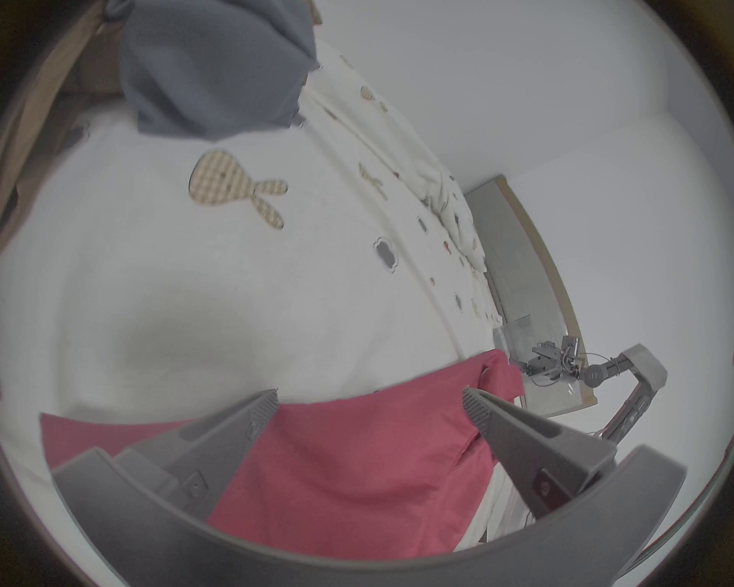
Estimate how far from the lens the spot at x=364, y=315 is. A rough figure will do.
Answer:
7 in
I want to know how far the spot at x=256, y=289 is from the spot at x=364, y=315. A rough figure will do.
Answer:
4 in
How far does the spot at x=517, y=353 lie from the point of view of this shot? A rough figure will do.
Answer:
22 in
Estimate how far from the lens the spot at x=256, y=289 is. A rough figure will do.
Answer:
4 in
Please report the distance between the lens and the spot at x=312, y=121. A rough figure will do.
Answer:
10 in
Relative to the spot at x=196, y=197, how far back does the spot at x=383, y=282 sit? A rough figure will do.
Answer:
5 in
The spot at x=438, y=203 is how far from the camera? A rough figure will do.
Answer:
22 in
